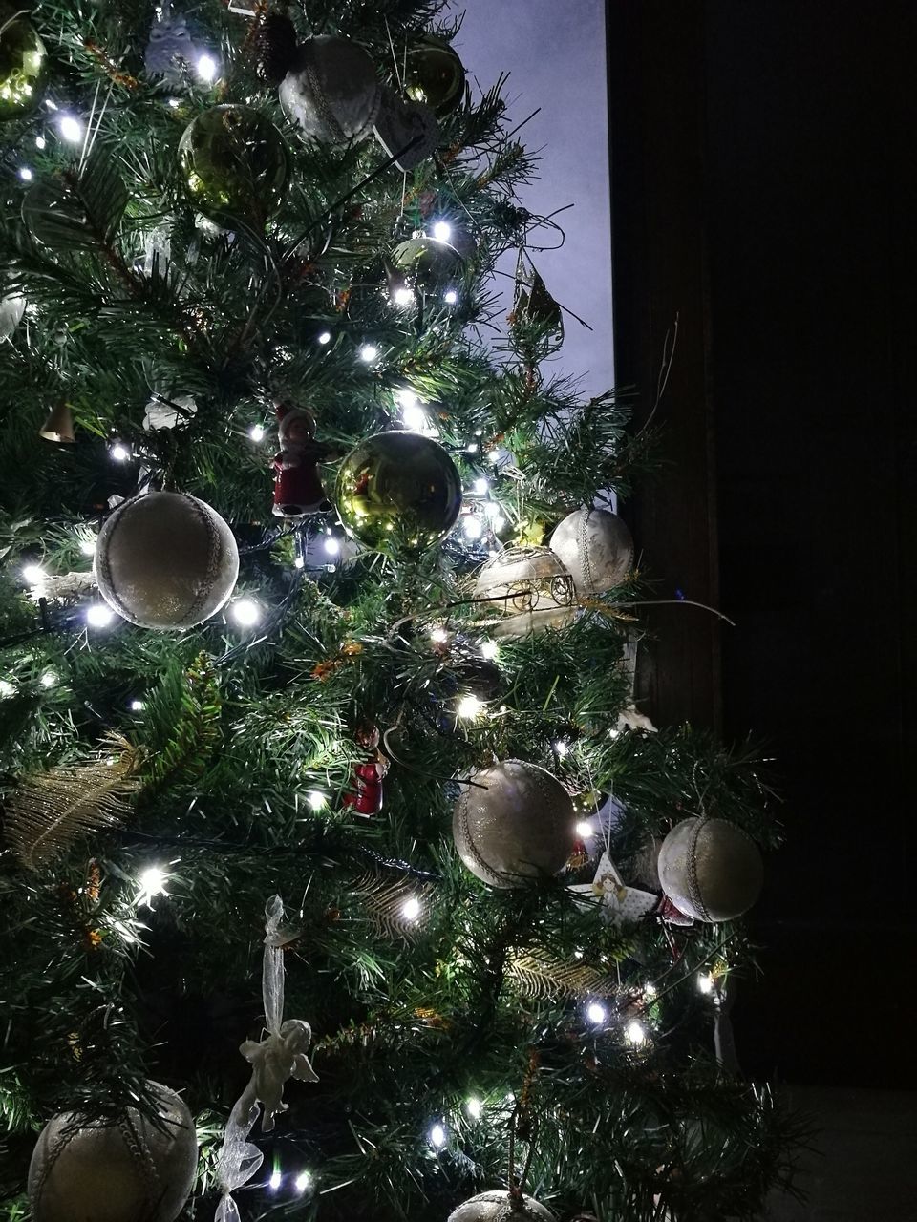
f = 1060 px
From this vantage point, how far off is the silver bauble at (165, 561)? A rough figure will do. 56 centimetres
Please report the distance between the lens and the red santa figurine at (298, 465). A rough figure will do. 63 centimetres
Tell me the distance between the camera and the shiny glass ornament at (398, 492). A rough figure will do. 61 centimetres
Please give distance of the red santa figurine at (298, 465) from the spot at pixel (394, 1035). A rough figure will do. 35 centimetres
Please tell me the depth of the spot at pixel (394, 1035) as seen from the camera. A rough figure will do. 64 centimetres
